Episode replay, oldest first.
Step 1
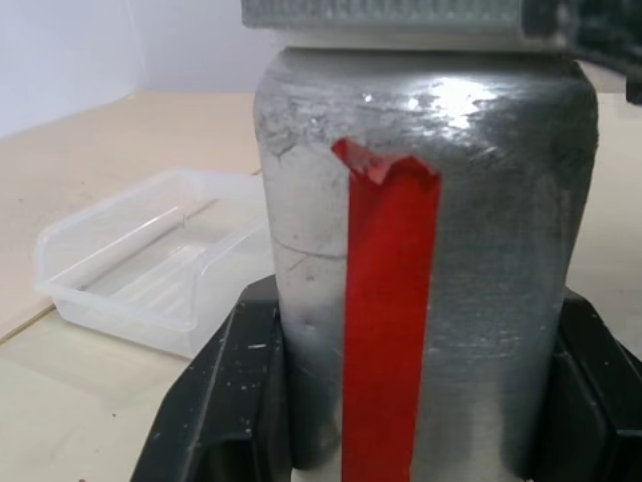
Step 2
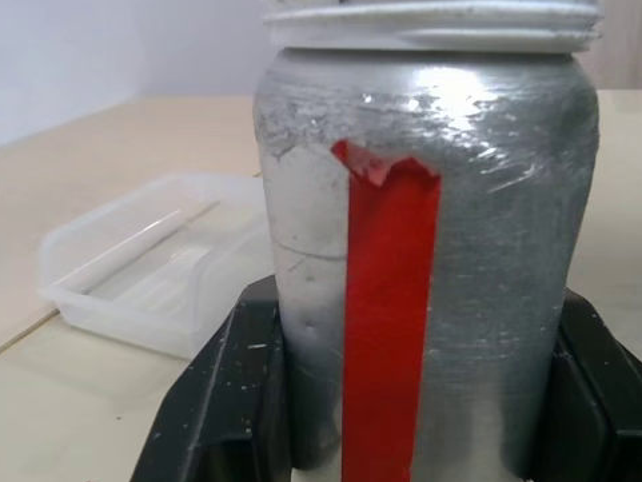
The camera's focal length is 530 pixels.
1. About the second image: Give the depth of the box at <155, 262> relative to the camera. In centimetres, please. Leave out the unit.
30.8
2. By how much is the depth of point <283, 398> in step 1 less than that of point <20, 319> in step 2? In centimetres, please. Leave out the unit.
19.8
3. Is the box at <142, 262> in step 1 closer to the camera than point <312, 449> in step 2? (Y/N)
N.
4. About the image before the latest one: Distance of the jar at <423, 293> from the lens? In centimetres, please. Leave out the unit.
5.7
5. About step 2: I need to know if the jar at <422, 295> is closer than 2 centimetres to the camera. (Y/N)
N.
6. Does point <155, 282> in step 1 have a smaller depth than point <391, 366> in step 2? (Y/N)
N.
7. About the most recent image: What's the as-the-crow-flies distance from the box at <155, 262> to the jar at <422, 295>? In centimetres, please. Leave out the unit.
27.3
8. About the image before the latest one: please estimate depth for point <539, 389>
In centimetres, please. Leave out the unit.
6.8
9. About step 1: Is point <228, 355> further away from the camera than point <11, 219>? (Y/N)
N.
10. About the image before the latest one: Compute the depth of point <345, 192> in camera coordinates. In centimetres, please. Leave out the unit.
5.7
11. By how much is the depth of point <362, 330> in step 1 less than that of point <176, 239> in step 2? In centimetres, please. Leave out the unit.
27.0
